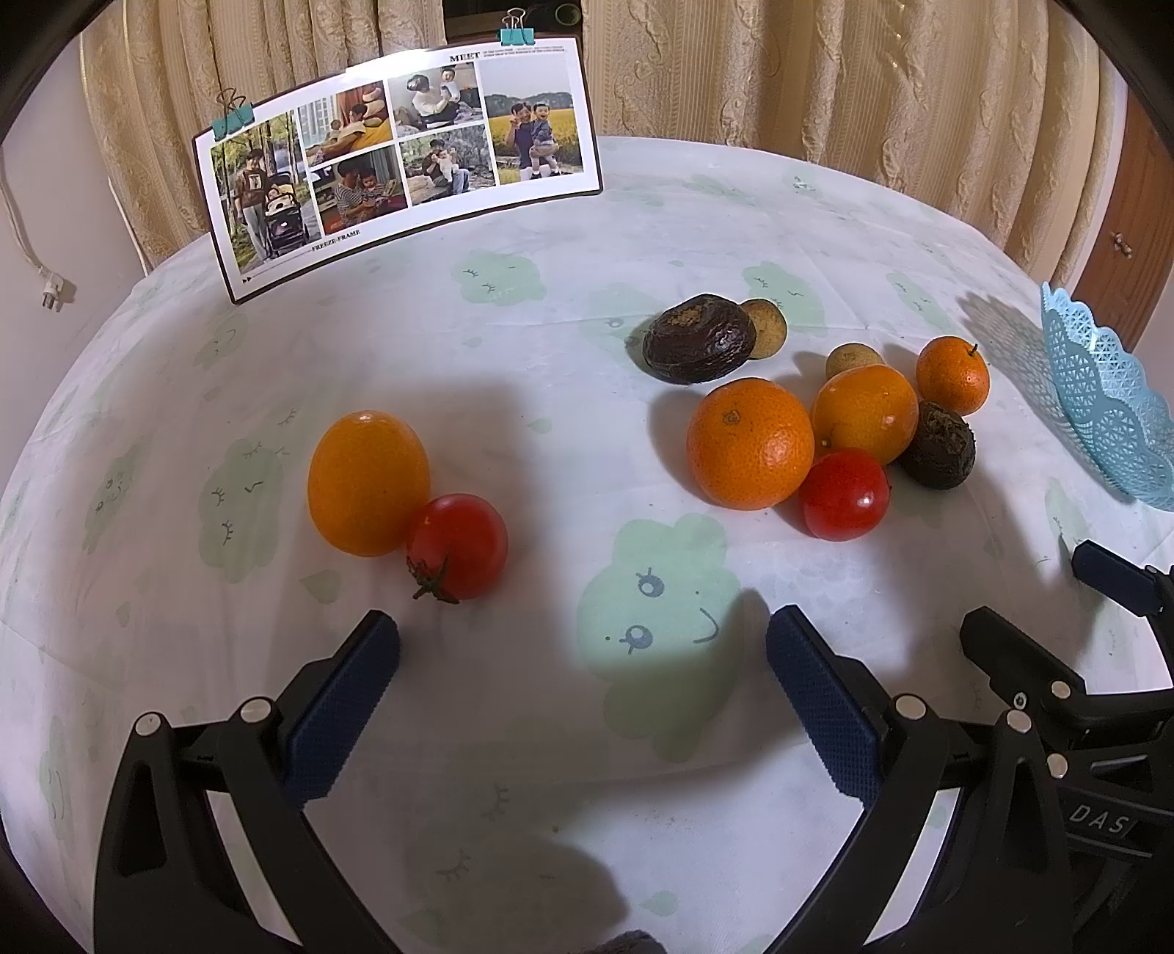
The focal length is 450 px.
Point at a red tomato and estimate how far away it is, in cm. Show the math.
Pixel: (458, 544)
Endpoints: (457, 494), (457, 602)
Size in the image = 602 − 494 = 108 px
Actual size ≈ 2.7 cm
Depth = focal length × actual size ÷ size in the image = 450 × 2.7 ÷ 108 = 11.2 cm
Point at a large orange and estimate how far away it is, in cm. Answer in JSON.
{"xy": [368, 481], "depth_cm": 10.6}
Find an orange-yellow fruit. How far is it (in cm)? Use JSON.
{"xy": [866, 409], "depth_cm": 12.2}
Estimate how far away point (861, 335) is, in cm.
19.2
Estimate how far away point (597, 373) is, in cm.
17.0
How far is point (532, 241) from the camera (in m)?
0.245
